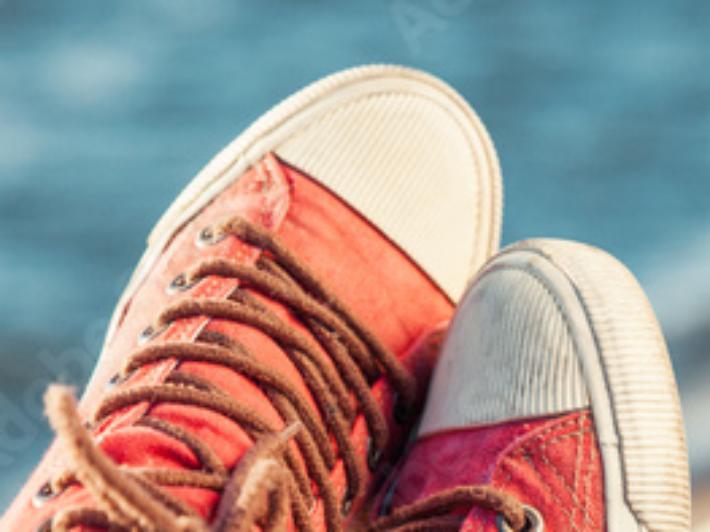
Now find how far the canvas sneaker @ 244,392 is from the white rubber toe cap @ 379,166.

They're about 96 millimeters apart.

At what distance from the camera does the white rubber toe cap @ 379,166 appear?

Estimated at 614 millimeters.

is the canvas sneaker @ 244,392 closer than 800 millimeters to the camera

Yes

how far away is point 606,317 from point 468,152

Roughly 94 millimeters.

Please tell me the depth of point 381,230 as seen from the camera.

Roughly 607 millimeters from the viewpoint.

